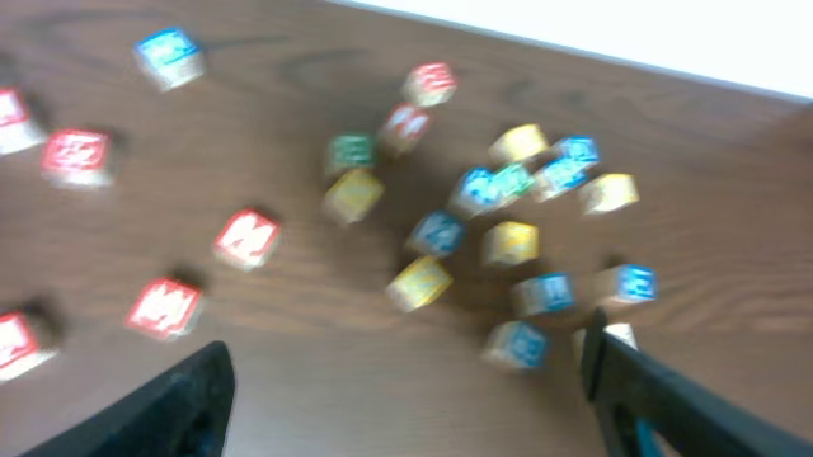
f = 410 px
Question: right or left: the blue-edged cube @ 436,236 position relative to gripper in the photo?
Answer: right

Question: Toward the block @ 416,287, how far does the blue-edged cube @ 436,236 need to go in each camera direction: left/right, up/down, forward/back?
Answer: left by 0.8 inches, down by 1.6 inches, back by 1.8 inches

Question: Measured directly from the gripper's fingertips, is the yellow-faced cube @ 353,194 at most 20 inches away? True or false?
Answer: true

